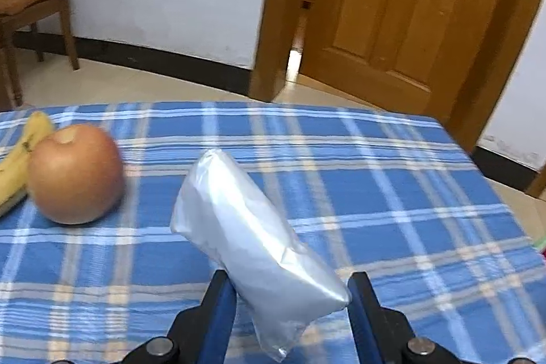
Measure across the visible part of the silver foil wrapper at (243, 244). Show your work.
True span ≈ 6.7 cm
Edge pixels: (186, 175), (310, 324)
Apparent span = √((310 - 186)² + (324 - 175)²) = 194 px
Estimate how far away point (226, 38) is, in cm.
133.2
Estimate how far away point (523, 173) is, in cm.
131.7
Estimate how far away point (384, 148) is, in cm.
36.0
